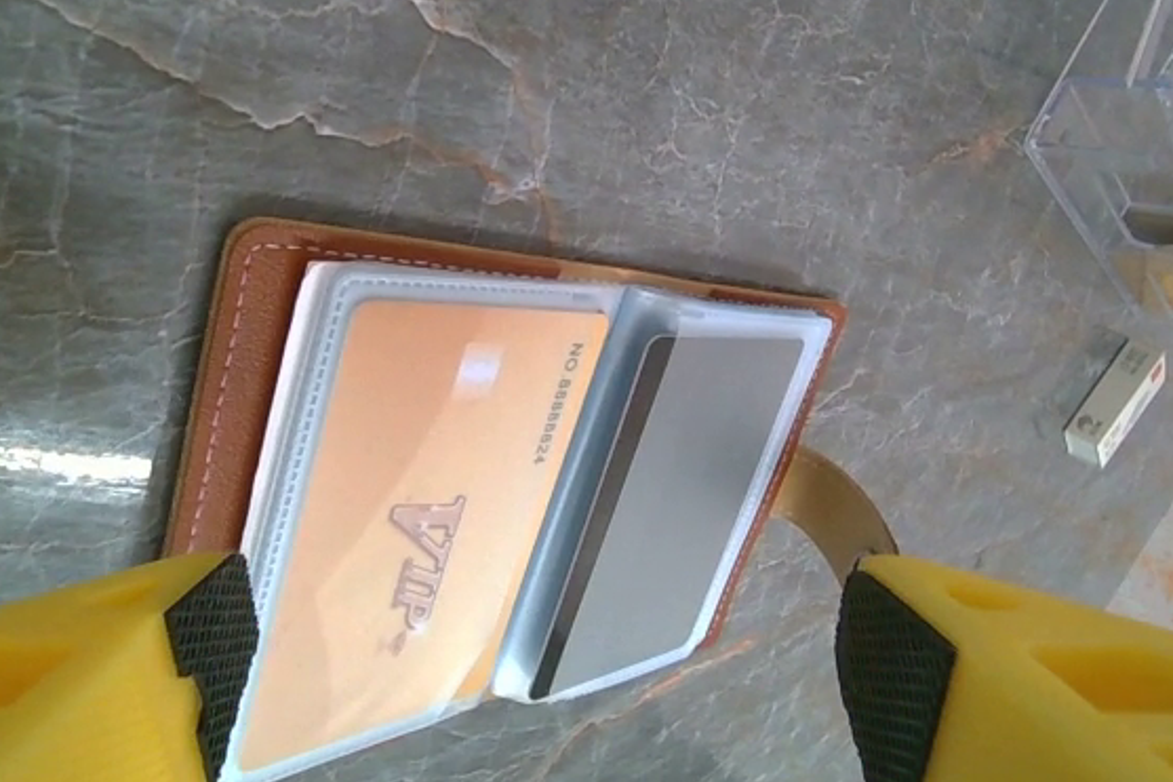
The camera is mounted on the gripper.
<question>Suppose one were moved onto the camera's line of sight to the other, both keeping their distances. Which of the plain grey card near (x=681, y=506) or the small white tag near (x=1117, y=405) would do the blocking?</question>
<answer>the plain grey card</answer>
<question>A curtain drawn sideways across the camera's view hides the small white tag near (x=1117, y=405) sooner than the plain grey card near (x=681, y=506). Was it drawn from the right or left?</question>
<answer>right</answer>
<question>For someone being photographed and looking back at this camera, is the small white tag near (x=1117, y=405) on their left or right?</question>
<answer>left</answer>
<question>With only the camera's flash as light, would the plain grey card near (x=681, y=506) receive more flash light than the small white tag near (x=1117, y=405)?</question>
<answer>yes</answer>
